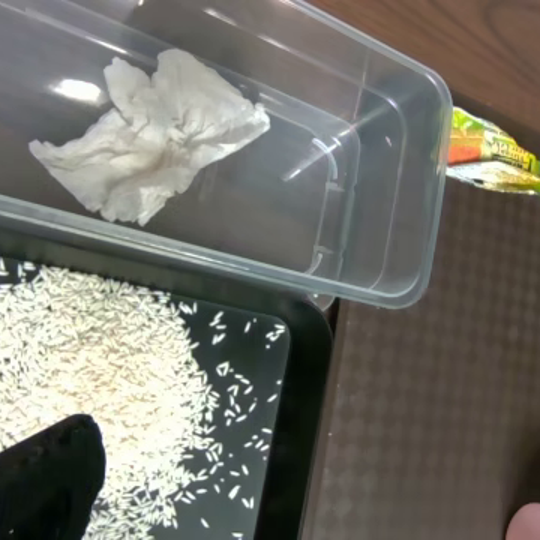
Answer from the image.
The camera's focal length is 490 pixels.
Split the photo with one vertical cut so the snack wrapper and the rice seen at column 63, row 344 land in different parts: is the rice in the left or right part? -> Left.
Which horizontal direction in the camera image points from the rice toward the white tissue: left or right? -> Right.
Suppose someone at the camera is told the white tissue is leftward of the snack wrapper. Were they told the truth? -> Yes.
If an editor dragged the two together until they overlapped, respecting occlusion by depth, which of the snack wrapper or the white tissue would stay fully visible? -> The white tissue.
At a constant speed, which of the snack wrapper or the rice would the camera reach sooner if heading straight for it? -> The rice.
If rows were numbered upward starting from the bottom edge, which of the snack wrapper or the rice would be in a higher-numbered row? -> The snack wrapper.
